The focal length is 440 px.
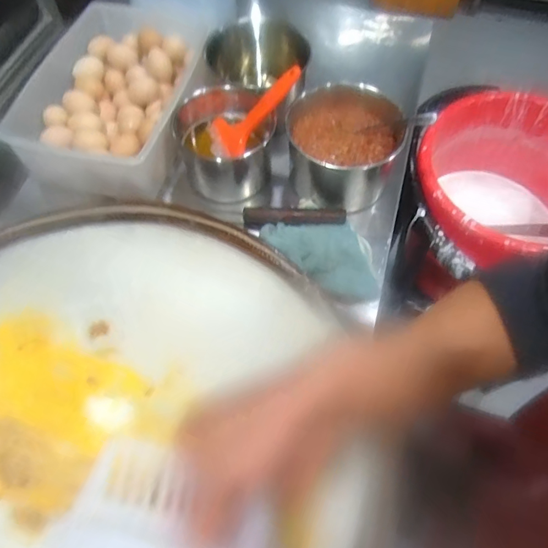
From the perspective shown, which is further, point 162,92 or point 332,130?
point 162,92

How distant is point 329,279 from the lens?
60.9cm

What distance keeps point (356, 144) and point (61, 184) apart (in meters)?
0.458

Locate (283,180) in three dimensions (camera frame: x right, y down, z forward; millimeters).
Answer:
(16, -153, 726)

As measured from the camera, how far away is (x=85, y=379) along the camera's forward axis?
53.1cm

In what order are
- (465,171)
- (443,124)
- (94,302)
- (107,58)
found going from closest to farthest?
(94,302)
(107,58)
(443,124)
(465,171)

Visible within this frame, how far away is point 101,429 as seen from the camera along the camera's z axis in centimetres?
49.2

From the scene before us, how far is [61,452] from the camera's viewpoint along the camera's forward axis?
0.491 m

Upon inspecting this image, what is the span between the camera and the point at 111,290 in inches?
22.76

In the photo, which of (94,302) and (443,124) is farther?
(443,124)

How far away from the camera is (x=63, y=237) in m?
0.607

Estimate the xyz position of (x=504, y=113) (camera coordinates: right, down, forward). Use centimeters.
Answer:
(45.8, -31.8, 88.1)

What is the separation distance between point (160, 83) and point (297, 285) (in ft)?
1.547

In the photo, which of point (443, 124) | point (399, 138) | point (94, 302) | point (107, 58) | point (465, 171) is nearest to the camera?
point (94, 302)

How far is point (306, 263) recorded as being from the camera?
2.011 feet

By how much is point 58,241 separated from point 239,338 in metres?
0.290

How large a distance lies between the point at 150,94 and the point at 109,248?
1.090 feet

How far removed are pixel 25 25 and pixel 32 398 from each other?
3.011ft

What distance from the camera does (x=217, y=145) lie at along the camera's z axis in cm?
70.0

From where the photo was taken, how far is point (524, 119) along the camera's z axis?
882 millimetres

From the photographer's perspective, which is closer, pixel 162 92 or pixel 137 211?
pixel 137 211

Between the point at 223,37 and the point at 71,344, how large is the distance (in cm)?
54.0

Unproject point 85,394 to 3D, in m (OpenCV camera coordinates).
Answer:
(-0.221, 0.141, 0.521)
